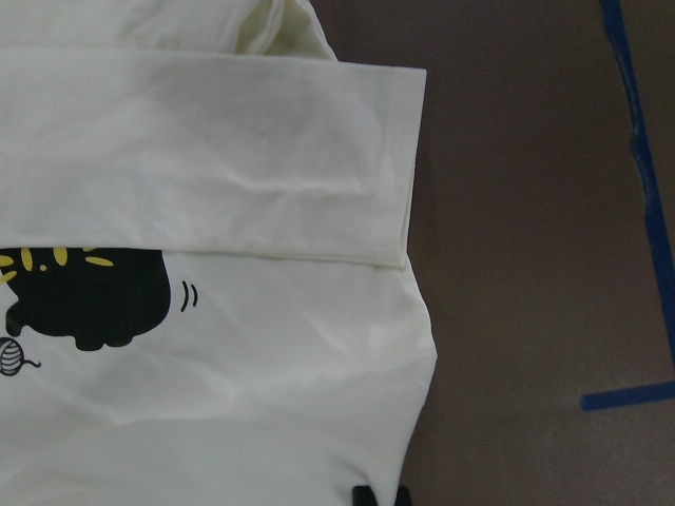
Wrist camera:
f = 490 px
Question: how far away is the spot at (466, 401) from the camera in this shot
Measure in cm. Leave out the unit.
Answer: 30.4

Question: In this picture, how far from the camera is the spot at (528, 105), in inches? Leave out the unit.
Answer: 11.0

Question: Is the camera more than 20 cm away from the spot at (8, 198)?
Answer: Yes

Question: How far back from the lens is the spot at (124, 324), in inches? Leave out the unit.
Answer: 11.0

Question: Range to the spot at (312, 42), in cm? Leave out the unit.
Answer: 28.8

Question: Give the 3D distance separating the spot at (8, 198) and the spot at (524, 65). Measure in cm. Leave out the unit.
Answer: 30.5

